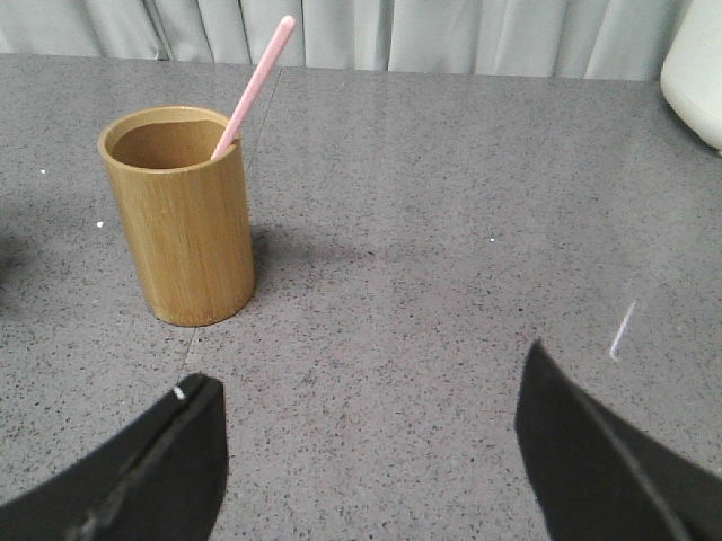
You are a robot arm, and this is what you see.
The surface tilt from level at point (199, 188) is 90 degrees.
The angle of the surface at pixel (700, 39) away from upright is 1 degree.
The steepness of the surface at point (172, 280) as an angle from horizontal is 90 degrees.
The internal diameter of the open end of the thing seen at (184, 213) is 7.7 cm.
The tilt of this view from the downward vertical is 47 degrees.
